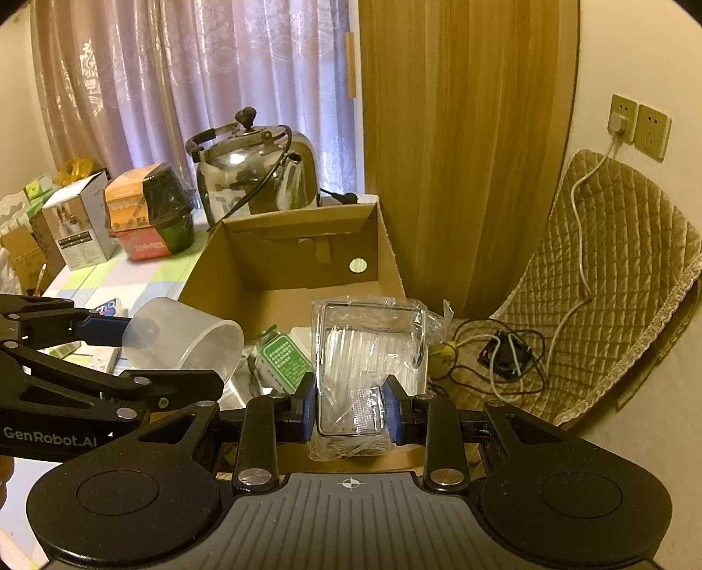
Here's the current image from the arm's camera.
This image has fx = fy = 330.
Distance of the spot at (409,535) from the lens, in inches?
About 1.7 in
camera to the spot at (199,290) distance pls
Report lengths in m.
About 0.337 m
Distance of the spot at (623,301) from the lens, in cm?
About 41.8 cm
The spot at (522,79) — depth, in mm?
About 516 mm
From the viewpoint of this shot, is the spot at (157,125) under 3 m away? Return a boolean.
True
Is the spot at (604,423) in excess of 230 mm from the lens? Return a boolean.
True
